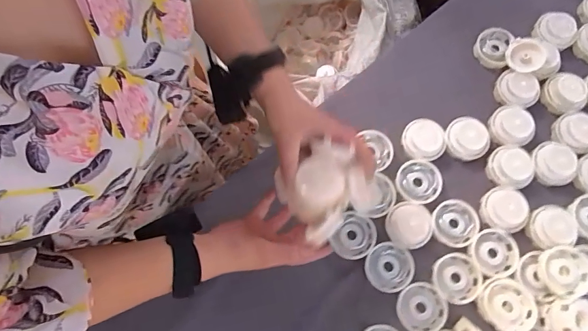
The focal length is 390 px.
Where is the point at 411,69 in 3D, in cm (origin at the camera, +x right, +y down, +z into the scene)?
(22.5, -18.5, 74.1)

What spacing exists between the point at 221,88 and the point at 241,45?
57mm

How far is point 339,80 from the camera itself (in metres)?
0.742

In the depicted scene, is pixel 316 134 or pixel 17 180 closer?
pixel 17 180

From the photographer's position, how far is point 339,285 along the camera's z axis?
514 mm

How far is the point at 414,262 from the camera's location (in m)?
0.506

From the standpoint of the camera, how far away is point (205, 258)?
0.385 meters

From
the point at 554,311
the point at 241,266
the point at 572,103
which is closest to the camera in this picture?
the point at 241,266

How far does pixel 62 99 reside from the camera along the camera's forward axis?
0.751 feet

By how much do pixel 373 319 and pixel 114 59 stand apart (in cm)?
41.9

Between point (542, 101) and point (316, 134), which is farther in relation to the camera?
point (542, 101)

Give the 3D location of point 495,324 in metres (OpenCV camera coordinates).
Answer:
(0.248, 0.195, 0.475)

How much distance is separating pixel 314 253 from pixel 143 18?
26.4 centimetres

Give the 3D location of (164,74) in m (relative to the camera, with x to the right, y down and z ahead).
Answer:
(-0.107, -0.075, 0.318)

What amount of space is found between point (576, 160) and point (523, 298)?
7.91 inches

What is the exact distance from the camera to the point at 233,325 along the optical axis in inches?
20.32

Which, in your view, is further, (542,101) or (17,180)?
(542,101)

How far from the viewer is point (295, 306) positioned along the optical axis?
52.1 centimetres

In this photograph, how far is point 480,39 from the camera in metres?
0.591

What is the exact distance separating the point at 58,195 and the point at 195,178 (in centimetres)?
34.7

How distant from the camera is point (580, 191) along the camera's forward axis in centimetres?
53.0

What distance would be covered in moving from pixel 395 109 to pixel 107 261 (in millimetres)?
587

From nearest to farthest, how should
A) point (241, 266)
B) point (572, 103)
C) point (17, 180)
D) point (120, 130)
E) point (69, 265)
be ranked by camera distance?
point (17, 180)
point (120, 130)
point (69, 265)
point (241, 266)
point (572, 103)
